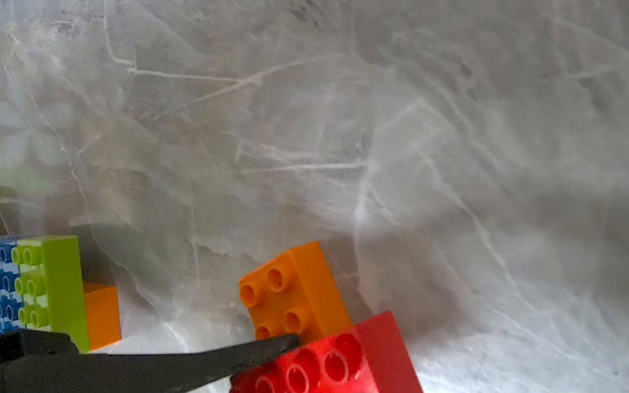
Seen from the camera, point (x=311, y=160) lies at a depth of 172 millimeters.
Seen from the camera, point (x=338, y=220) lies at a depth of 166 millimeters.
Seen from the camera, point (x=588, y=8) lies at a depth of 117 millimeters.
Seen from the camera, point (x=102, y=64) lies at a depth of 251 millimeters.
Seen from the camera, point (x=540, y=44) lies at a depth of 124 millimeters.
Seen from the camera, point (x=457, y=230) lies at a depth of 141 millimeters.
